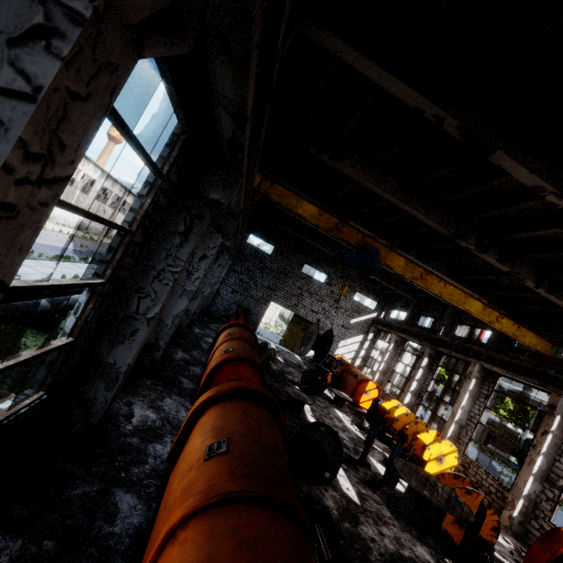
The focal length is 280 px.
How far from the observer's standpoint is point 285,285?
28938 mm

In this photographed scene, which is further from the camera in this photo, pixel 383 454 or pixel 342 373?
pixel 342 373

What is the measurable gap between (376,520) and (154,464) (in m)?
6.76

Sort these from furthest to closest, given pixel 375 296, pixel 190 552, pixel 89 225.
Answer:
pixel 89 225 > pixel 375 296 > pixel 190 552

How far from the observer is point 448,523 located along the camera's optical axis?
358 inches

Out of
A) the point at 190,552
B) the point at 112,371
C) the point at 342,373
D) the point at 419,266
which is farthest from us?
the point at 342,373

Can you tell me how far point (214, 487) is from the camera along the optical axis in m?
3.75

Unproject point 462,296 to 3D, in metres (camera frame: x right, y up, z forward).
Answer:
(8.51, -0.68, 13.26)

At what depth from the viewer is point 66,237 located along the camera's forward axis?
105 feet

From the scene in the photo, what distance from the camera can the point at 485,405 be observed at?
647 inches

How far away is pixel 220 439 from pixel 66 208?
4.21 meters

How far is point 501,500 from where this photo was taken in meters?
13.6

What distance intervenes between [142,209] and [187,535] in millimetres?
4597

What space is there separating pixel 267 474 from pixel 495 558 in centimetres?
1155

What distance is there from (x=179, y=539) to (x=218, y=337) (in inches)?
487

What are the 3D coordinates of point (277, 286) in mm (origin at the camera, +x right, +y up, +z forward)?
(-405, -495, 28812)

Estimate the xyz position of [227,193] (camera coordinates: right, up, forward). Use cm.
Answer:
(-111, 179, 576)

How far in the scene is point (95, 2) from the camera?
117 centimetres

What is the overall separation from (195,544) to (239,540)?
497 millimetres

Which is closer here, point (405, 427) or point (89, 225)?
point (405, 427)

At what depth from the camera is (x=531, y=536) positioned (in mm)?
12047

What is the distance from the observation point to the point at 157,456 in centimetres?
658

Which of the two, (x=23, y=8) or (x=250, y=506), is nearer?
(x=23, y=8)
